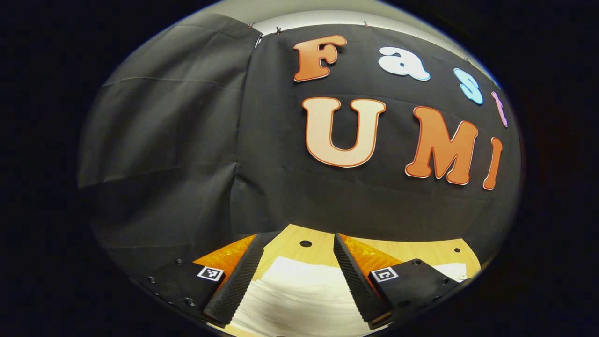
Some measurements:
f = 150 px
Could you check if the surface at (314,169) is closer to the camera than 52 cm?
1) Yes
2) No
2
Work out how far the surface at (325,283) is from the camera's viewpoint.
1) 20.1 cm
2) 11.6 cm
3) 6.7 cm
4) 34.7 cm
4
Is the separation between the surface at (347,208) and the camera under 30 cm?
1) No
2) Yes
1
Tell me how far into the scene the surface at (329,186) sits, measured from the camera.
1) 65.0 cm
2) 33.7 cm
1
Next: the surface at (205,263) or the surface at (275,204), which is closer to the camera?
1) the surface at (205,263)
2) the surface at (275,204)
1
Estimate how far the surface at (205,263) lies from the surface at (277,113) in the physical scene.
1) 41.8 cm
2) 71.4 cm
2
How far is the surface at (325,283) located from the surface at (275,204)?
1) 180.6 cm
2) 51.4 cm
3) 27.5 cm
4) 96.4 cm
2
